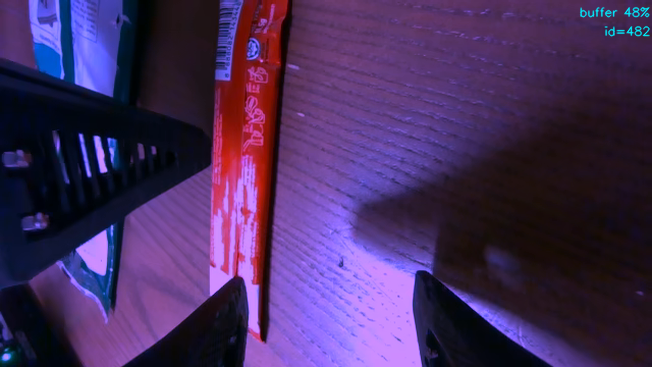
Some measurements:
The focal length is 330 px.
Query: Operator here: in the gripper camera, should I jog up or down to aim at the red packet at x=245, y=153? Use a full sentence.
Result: The gripper, to aim squarely at the red packet at x=245, y=153, must move in the image up.
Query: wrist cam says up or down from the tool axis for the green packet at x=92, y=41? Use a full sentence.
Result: Per the wrist feed, pointing the jaws at the green packet at x=92, y=41 needs a move up.
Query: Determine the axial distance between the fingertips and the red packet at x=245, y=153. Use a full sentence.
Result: The remaining forward travel before the fingers are even with the red packet at x=245, y=153 is 2.0 in.
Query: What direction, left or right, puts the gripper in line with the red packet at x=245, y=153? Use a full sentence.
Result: Relative to the end effector, the red packet at x=245, y=153 falls on the left.
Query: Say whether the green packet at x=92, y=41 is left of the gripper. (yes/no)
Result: Yes.
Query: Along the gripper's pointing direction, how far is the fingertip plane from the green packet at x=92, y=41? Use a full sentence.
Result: The axial distance from the jaws to the green packet at x=92, y=41 is 4.7 in.
